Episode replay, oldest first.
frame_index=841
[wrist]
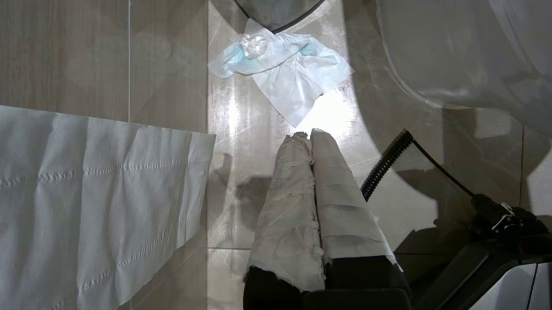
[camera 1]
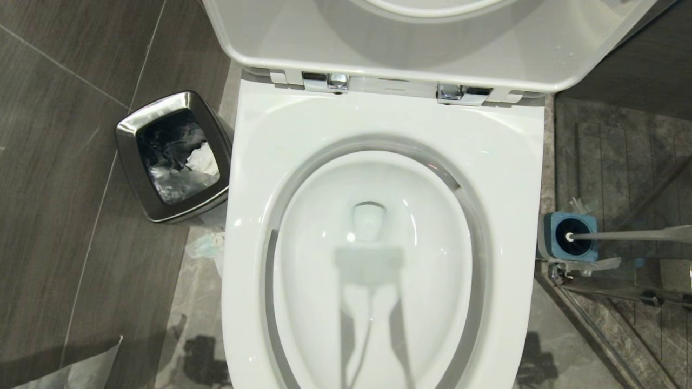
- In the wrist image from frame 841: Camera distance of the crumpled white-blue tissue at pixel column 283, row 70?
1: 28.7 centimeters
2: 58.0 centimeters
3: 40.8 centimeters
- 2
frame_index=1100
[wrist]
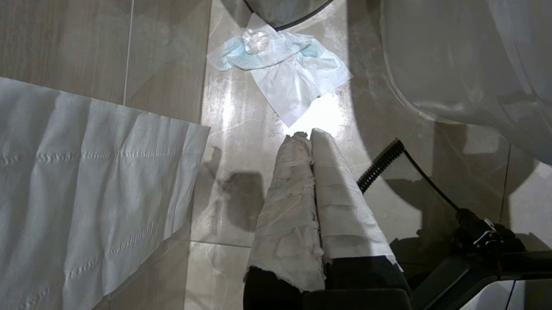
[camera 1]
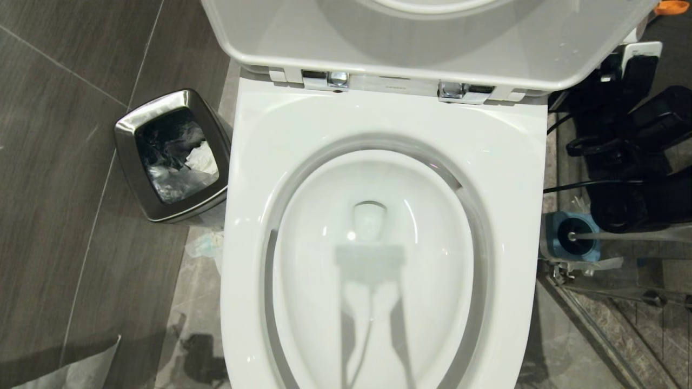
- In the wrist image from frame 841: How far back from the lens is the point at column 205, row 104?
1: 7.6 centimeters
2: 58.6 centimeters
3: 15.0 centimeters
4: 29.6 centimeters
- 2
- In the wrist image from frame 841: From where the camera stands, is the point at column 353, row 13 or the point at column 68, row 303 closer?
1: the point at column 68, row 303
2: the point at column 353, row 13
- 1
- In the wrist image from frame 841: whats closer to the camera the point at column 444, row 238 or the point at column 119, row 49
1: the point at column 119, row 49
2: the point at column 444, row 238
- 1
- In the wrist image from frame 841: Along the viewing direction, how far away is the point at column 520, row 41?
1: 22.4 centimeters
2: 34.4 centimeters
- 1
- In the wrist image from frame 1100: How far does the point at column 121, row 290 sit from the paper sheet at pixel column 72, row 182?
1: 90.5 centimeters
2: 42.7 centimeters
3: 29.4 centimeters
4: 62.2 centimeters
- 3
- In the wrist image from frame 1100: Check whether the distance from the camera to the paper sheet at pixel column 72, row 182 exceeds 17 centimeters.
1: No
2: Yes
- 1
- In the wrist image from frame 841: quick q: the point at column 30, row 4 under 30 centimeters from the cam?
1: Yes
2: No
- 1
